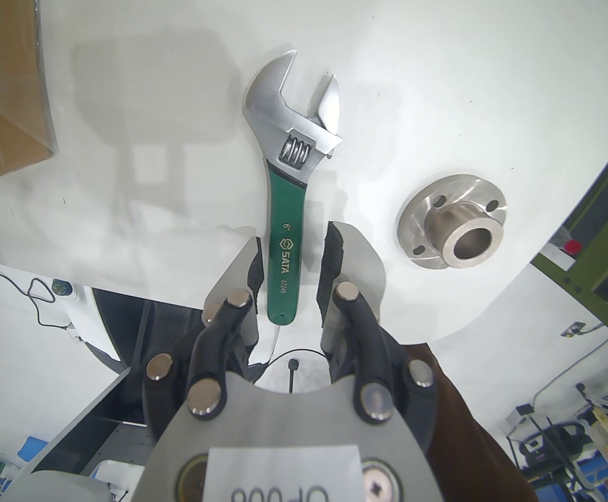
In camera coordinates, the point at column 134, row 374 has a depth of fifty-nine centimetres.
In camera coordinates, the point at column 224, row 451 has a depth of five centimetres.
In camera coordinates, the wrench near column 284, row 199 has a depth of eleven centimetres.
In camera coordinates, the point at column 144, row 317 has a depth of sixty-three centimetres.
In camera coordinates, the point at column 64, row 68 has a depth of nine centimetres.
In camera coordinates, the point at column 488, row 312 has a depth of one hundred five centimetres.
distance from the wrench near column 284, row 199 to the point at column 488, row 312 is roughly one hundred forty centimetres
